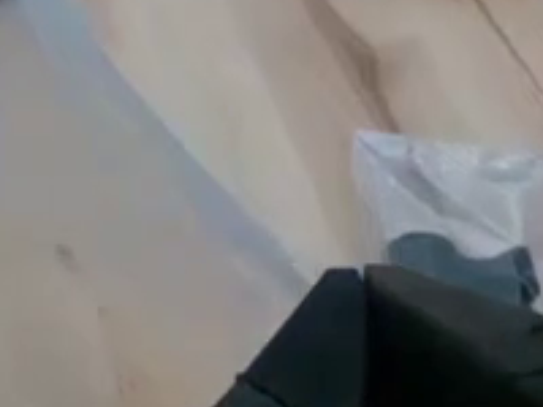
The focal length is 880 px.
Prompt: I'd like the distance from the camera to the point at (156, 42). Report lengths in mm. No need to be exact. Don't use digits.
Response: three hundred forty-eight millimetres

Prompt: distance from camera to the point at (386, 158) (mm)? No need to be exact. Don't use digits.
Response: three hundred thirty-one millimetres

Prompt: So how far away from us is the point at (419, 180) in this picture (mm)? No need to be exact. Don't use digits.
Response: three hundred twenty-nine millimetres

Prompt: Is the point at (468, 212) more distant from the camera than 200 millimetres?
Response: yes

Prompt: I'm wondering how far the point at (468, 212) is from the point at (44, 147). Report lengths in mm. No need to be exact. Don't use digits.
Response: one hundred fifty-five millimetres

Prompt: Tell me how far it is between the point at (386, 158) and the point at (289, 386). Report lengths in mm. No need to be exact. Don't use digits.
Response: two hundred sixty-two millimetres

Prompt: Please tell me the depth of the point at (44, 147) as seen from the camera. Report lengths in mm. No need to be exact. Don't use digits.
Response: three hundred four millimetres

